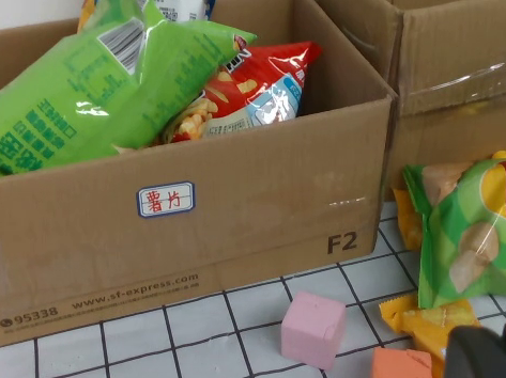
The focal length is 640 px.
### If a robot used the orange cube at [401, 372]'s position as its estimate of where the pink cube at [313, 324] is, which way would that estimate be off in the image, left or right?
right

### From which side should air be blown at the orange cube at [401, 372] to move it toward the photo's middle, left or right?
right

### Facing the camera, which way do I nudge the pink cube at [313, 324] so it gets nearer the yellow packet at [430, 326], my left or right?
left

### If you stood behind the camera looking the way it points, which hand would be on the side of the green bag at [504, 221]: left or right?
right

